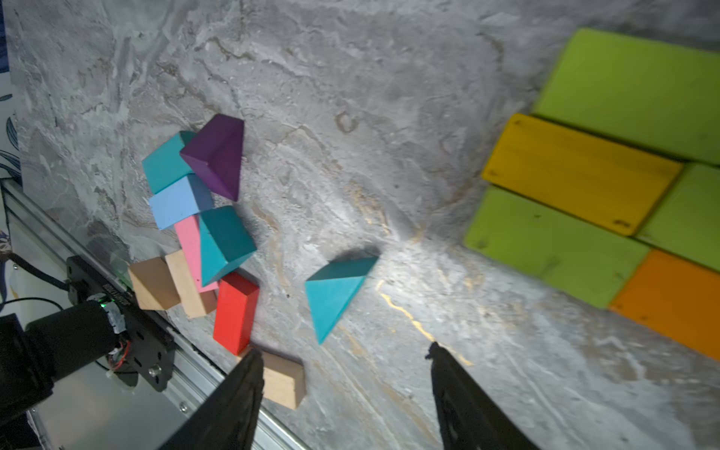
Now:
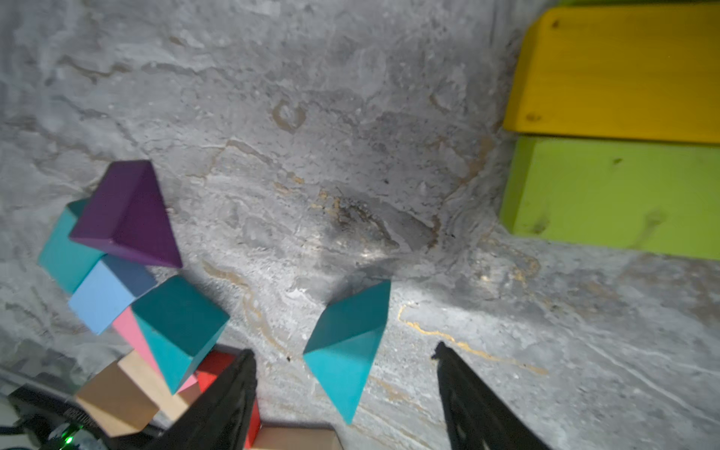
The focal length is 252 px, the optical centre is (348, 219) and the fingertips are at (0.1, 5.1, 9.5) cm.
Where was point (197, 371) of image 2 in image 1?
[221, 280]
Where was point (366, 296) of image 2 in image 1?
[359, 263]
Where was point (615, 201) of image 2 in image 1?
[532, 242]
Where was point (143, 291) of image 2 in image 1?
[205, 208]
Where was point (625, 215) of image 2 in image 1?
[536, 254]
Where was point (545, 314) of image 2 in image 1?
[480, 318]
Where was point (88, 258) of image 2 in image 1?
[179, 172]
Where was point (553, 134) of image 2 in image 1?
[503, 187]
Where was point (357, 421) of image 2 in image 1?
[322, 363]
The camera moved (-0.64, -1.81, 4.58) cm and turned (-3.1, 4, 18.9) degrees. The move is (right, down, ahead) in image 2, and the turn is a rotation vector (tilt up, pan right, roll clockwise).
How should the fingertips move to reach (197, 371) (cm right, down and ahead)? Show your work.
Match in image 1: (221, 280)
Lens distortion: small, but non-square pixels can throw off triangulation
Depth ≈ 15.3 cm
Right of the camera ≈ -9.2 cm
Down from the camera ≈ 8.6 cm
From the fingertips = (right, down, depth) - fingertips = (-9.2, 8.6, 15.3) - (0.1, 5.1, 9.5) = (-9.3, 3.5, 5.8) cm
If I closed now, would that point be between the fingertips? no
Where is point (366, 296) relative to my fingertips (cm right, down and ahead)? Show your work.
Match in image 1: (359, 263)
Lens distortion: small
Without the rotation = (359, 263) rotated by (3.1, -4, -18.9) degrees = (353, 246)
Disparity in y = 246 - 296 = -50 px
Pixels from centre = 246 - 219 = 27 px
Depth = (focal length × move down - pixels from centre × move ahead) / disparity = (252 × (-1.81) - 27 × 4.58) / (-50) = (-456.12 - 123.66) / (-50) = -579.78 / (-50) = 11.6 cm
Right of the camera ≈ 0.8 cm
Down from the camera ≈ 3.3 cm
From the fingertips = (right, down, depth) - fingertips = (0.8, 3.3, 11.6) - (0.1, 5.1, 9.5) = (0.7, -1.8, 2.1) cm
If I closed now, would that point be between the fingertips? no
